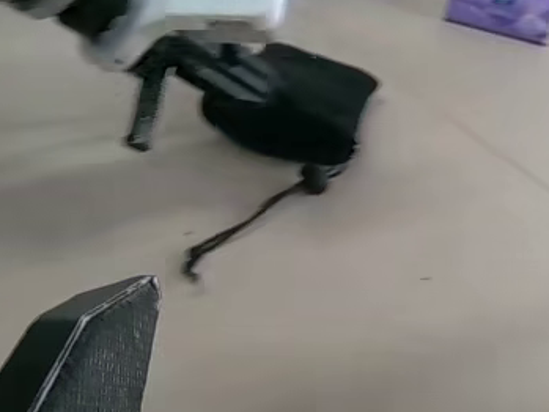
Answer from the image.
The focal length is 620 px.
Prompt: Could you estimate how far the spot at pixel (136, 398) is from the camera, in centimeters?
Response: Estimated at 9.0cm.

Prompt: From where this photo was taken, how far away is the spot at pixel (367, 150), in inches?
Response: 16.0in.

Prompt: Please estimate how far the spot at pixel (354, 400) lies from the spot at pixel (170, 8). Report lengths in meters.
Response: It's about 0.181m.

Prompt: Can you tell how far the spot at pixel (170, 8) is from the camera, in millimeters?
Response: Approximately 275mm.

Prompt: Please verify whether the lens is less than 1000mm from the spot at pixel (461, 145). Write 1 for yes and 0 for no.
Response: 1

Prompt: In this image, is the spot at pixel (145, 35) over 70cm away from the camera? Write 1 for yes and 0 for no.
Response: 0

